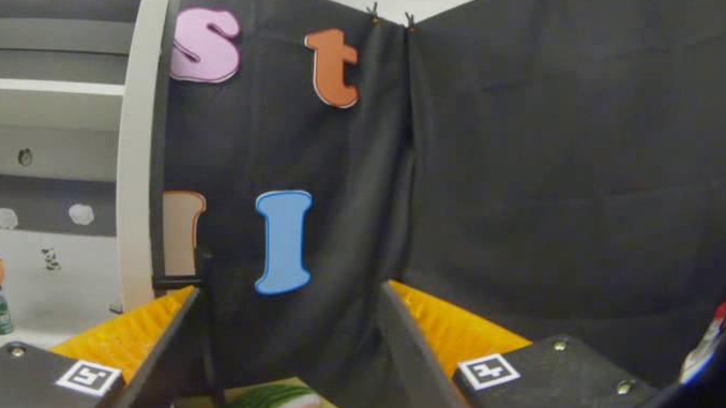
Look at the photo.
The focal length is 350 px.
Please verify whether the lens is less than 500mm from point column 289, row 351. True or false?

false

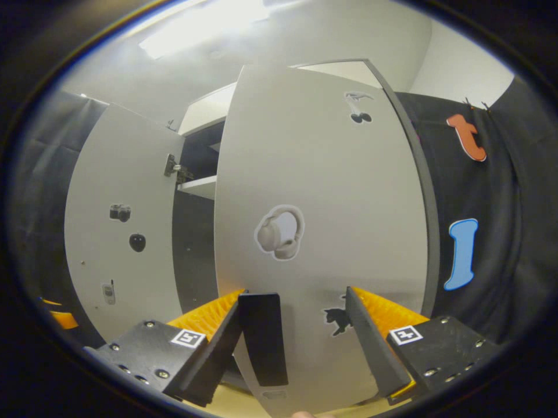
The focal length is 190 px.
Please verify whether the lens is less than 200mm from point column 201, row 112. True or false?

false

